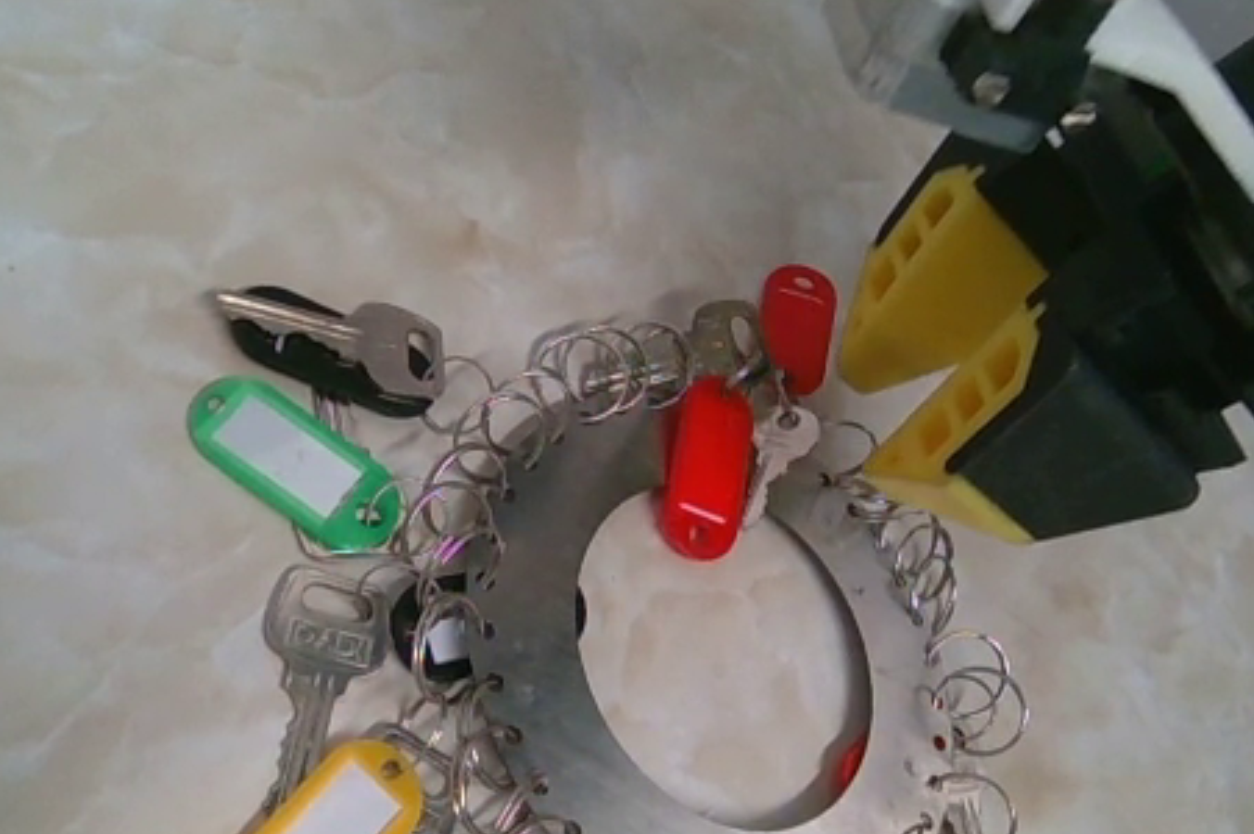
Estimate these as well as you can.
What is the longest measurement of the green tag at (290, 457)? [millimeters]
50
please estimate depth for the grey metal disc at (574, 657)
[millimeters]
244
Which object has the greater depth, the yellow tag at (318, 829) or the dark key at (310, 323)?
dark key
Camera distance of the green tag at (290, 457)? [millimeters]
230
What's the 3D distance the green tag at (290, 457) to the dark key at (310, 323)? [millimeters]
34
